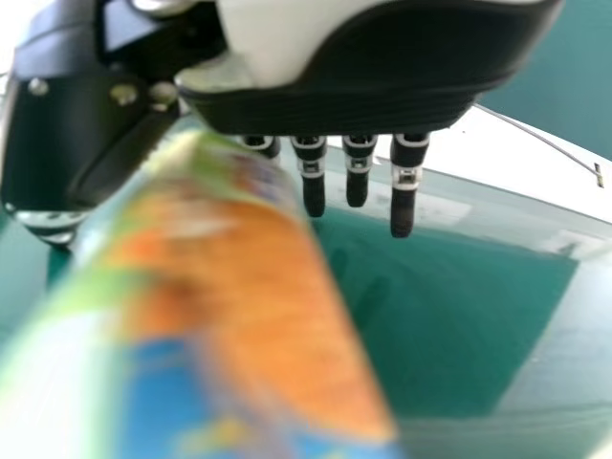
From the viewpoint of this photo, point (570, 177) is 48.6 cm away.
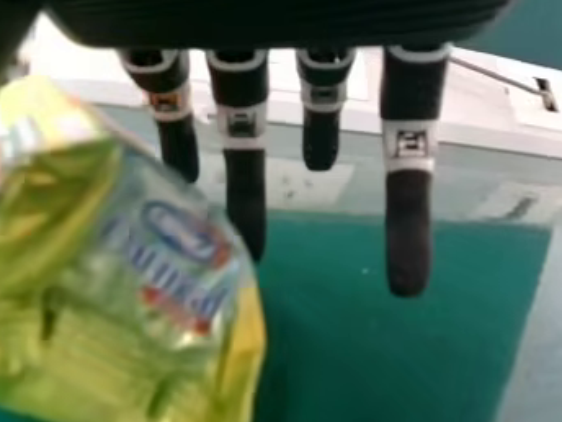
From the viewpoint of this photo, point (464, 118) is 61.1 cm away.
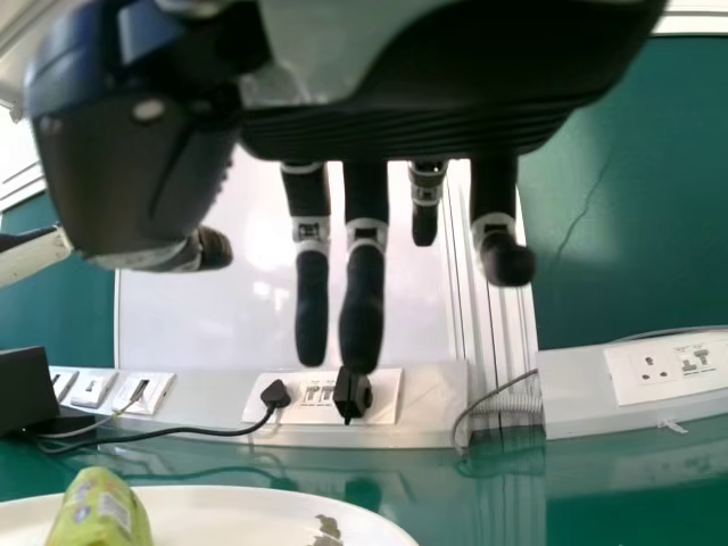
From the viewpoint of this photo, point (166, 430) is 55.5 cm away.
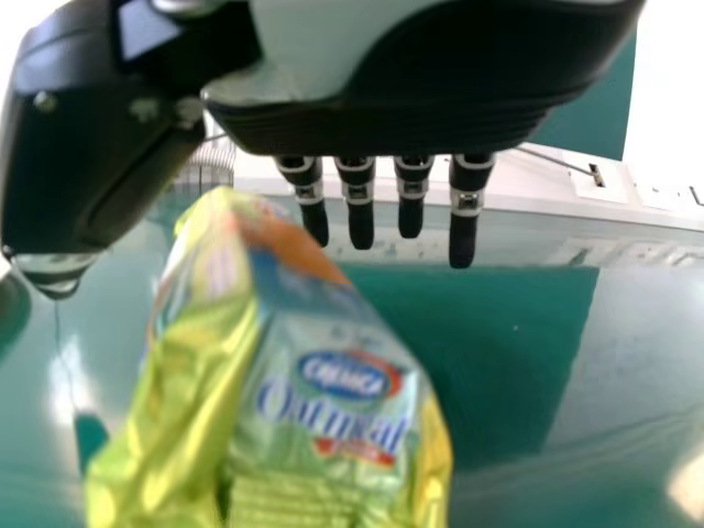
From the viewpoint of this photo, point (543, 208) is 56.9 cm away.
